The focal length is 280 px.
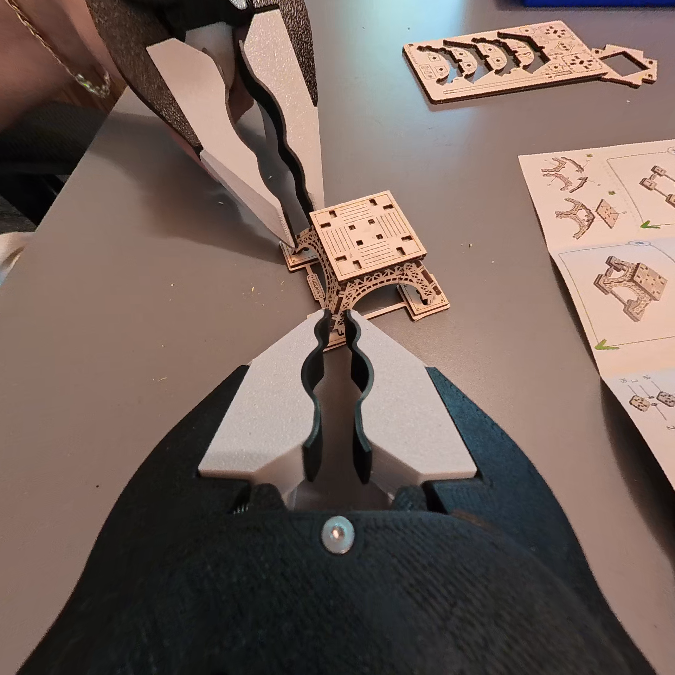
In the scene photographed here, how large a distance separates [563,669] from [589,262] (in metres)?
0.21

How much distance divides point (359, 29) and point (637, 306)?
1.177ft

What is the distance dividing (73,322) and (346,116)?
0.26 m

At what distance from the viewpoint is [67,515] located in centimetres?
13.4

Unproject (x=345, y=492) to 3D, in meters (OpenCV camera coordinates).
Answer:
(0.004, 0.075, 0.138)

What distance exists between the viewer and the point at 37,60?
7.64 inches

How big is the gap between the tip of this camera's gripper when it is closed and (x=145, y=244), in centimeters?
14.4

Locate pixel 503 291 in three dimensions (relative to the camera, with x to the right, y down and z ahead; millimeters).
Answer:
(105, -29, 178)

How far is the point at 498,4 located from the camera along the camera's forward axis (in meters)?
0.31

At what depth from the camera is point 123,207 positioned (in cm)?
20.4

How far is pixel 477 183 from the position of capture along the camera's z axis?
0.21m

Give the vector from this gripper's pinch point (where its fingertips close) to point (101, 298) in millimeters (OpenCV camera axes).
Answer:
(-148, -10, 25)

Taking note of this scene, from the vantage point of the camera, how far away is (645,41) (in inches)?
11.03

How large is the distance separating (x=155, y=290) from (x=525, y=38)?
413 millimetres

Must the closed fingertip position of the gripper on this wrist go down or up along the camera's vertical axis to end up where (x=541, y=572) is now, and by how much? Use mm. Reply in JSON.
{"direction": "down", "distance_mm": 53}

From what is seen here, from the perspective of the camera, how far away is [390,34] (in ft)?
0.94

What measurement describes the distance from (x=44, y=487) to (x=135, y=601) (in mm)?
152

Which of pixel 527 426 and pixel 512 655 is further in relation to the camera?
pixel 527 426

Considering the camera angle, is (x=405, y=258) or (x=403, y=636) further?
(x=405, y=258)

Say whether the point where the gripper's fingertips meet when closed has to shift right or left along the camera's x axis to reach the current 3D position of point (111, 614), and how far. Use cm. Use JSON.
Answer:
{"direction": "left", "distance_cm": 3.3}

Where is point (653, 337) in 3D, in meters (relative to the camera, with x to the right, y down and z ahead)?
(0.170, 0.000, 0.153)

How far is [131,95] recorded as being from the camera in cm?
25.1

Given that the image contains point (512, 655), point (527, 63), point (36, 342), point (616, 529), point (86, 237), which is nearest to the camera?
point (512, 655)

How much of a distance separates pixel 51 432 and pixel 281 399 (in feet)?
0.50

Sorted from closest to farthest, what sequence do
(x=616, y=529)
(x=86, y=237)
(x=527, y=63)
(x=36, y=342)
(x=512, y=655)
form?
1. (x=512, y=655)
2. (x=616, y=529)
3. (x=36, y=342)
4. (x=86, y=237)
5. (x=527, y=63)

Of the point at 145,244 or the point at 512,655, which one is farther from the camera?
the point at 145,244

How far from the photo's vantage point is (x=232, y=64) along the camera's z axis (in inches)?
6.19
